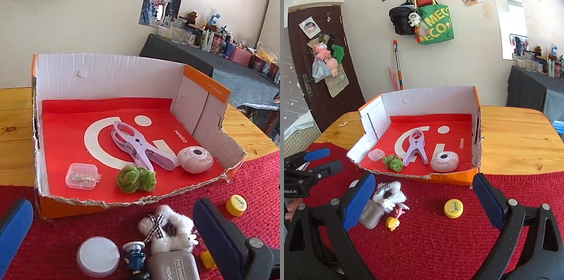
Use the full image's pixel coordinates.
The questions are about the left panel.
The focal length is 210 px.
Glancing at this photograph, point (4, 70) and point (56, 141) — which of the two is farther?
point (4, 70)

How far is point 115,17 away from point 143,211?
1286 millimetres

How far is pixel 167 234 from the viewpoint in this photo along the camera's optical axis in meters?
0.191

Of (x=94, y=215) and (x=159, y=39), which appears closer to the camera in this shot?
(x=94, y=215)

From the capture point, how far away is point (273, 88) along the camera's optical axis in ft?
3.749

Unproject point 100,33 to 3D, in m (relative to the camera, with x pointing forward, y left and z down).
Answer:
(1.185, 0.240, -0.701)

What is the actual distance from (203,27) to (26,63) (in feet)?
4.254

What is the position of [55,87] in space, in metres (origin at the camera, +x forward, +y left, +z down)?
(0.303, 0.134, -0.087)

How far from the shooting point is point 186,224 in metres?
0.205

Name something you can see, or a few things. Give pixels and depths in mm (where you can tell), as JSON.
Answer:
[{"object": "white fluffy clip", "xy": [167, 226], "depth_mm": 200}, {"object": "yellow cap", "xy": [236, 205], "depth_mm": 245}, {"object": "cluttered side table", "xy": [228, 58]}, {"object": "white round tin", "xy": [99, 256], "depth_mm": 158}, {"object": "pink oval case", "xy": [197, 160], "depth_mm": 271}, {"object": "small clear case", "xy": [82, 176]}]

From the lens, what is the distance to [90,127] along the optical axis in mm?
324

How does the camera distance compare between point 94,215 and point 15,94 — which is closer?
point 94,215

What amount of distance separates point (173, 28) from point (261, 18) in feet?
3.706

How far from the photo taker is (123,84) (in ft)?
1.172

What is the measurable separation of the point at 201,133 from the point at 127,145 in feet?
0.496

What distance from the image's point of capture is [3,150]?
24.1cm

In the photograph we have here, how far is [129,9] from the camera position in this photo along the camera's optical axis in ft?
3.768

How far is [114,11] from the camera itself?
112.6 centimetres
